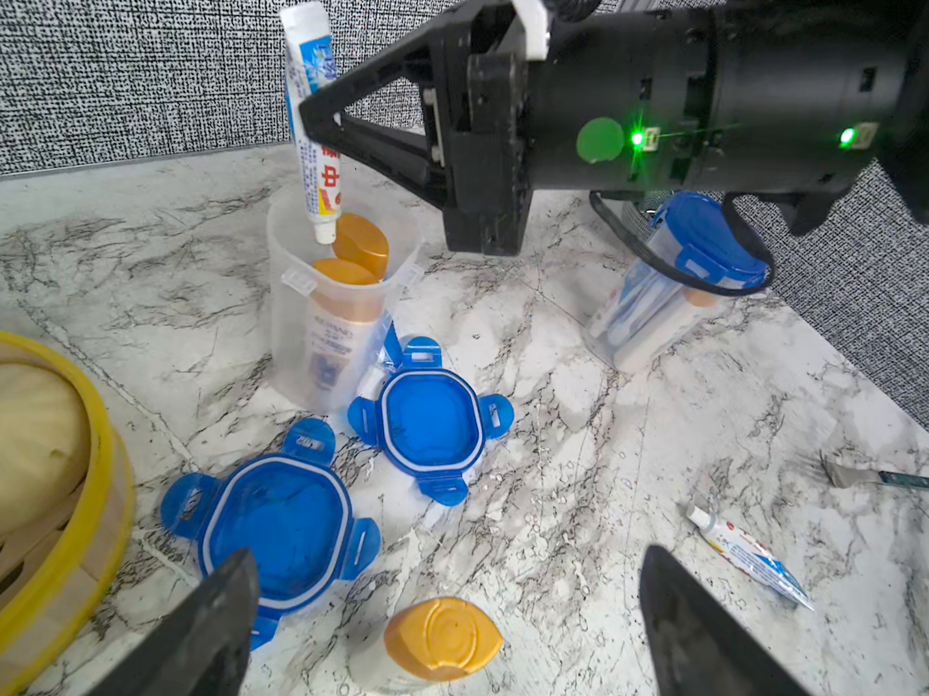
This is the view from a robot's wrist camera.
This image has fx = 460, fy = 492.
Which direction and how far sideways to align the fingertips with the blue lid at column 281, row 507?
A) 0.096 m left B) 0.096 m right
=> A)
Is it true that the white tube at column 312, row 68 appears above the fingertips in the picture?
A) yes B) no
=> A)
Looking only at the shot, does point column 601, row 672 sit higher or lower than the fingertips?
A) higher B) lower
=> B)
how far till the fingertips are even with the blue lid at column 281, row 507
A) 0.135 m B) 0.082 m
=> A)
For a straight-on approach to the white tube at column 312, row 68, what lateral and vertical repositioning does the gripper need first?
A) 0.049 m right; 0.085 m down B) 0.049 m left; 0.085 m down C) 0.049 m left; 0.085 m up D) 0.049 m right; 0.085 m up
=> C)
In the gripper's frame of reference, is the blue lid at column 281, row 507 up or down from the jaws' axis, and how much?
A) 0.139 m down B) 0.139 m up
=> A)
